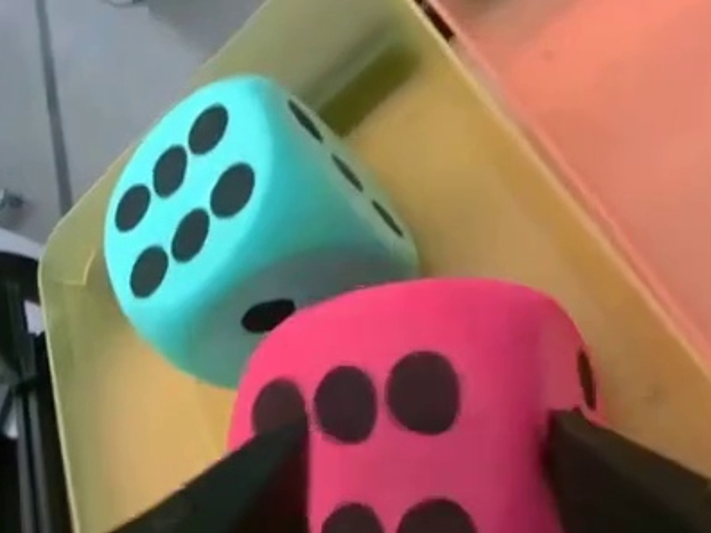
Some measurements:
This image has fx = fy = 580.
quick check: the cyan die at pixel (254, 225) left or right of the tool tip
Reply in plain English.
To grasp the cyan die at pixel (254, 225), the jaws have to slide left.

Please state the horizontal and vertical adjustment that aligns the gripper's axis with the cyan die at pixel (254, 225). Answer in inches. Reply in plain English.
The in-plane displacement from the gripper axis to the cyan die at pixel (254, 225) amounts to 1.6 inches to the left and 1.1 inches up.

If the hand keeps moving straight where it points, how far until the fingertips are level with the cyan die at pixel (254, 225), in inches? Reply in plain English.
The cyan die at pixel (254, 225) lies ahead of the gripper tips, along the gripper axis, by 2.3 inches.

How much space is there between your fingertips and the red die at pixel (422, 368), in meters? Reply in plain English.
The red die at pixel (422, 368) lies roughly 0.013 meters from the fingertips.

